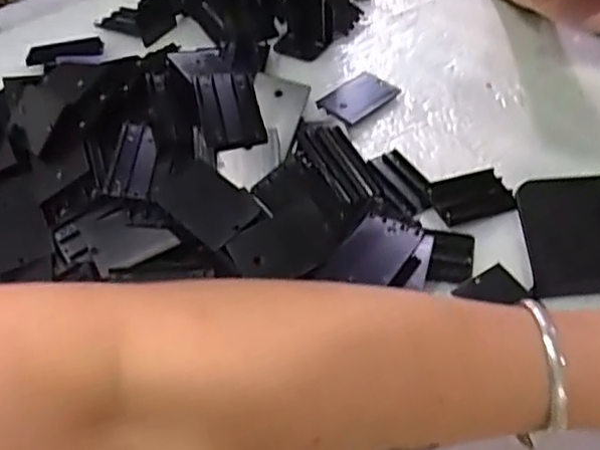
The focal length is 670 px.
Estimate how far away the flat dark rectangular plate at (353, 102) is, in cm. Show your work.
Endpoints: (316, 103), (400, 90)
Physical span ≈ 6.2 cm
Span in pixels = √((400 - 316)² + (103 - 90)²) = 85 px
Depth = focal length × physical span / span in pixels = 670 × 6.2 / 85 = 48.9 cm
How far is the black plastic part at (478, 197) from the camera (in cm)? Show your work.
Endpoints: (433, 208), (508, 189)
Physical span ≈ 4.8 cm
Span in pixels = √((508 - 433)² + (208 - 189)²) = 77 px
Depth = focal length × physical span / span in pixels = 670 × 4.8 / 77 = 41.8 cm
